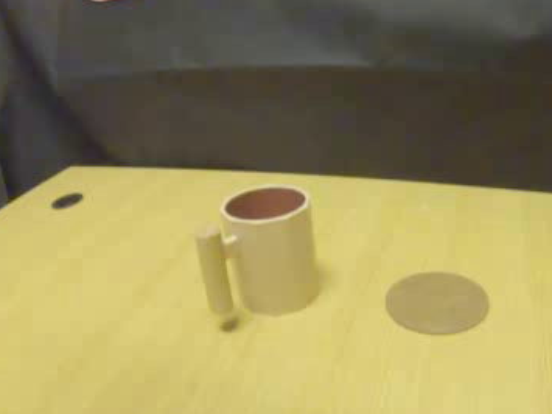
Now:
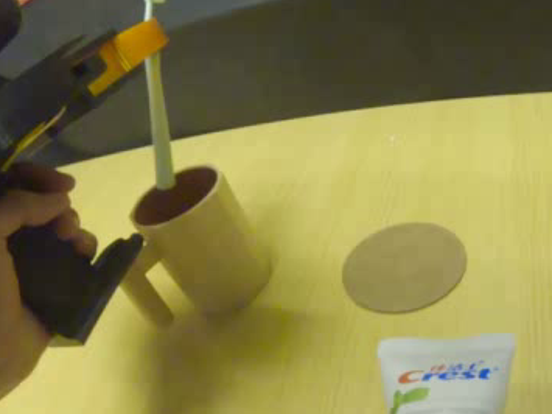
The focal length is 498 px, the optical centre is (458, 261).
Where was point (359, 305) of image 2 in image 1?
[400, 325]
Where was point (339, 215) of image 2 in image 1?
[380, 257]
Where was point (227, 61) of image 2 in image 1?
[291, 110]
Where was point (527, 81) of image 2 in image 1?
[539, 179]
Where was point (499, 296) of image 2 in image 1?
[515, 332]
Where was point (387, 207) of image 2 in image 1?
[422, 258]
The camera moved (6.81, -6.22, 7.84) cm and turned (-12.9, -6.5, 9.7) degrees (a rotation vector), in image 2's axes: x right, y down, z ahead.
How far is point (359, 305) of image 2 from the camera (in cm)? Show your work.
Same point in image 1: (400, 325)
Lens distortion: too large to triangulate
Estimated depth ≈ 33.1 cm
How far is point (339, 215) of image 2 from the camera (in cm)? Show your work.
Same point in image 1: (380, 257)
Lens distortion: too large to triangulate
Estimated depth ≈ 40.7 cm
